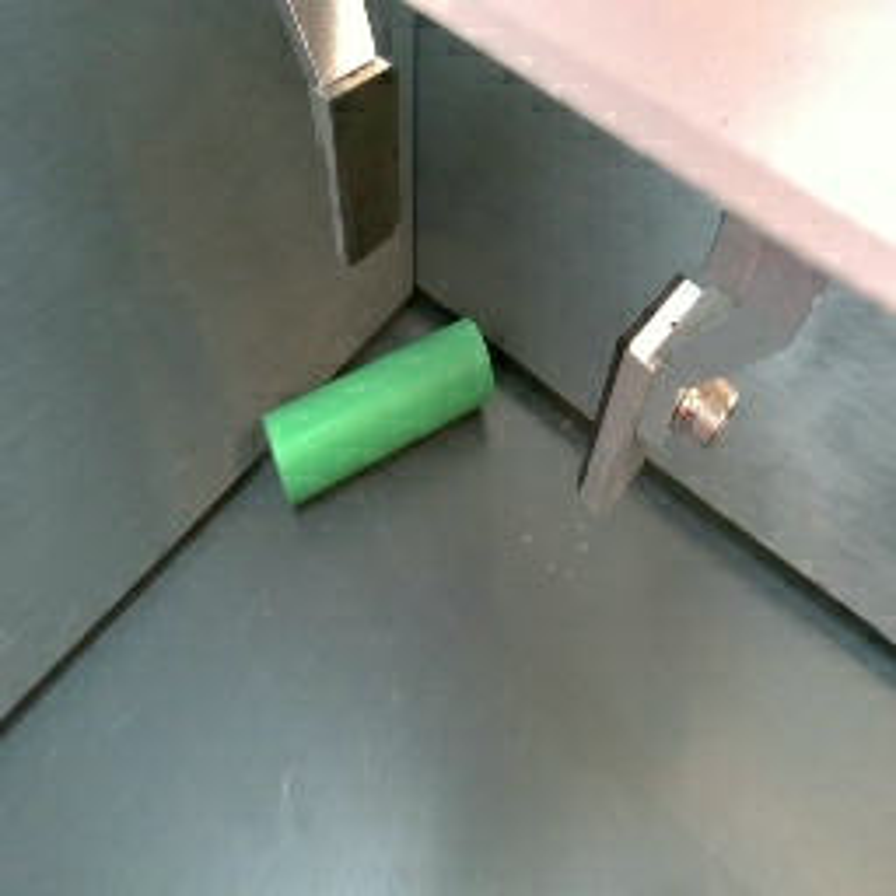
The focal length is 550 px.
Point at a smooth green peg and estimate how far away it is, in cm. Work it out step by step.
Pixel: (379, 411)
Opposite edges: (273, 463), (489, 355)
Span in pixels = √((489 - 273)² + (463 - 355)²) = 241 px
Actual span ≈ 10.0 cm
Depth = focal length · actual span / span in pixels = 550 · 10.0 / 241 = 22.8 cm
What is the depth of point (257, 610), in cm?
22.3
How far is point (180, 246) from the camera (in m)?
0.23
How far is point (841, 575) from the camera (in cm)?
21.5
